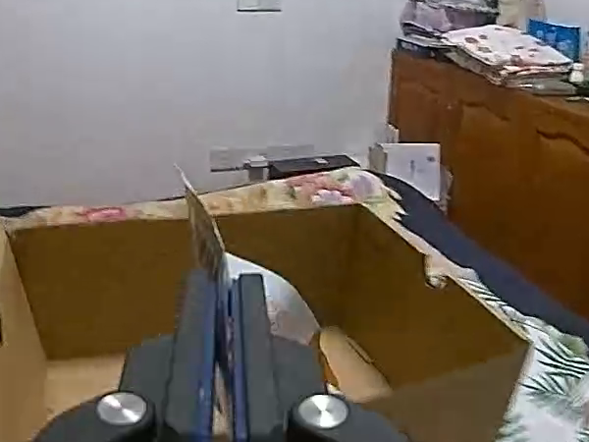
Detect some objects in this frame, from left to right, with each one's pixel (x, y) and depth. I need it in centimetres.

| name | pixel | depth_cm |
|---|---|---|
| wooden cabinet | [426, 95] | 221.2 |
| wooden cabinet | [488, 157] | 189.5 |
| blue box | [567, 39] | 185.3 |

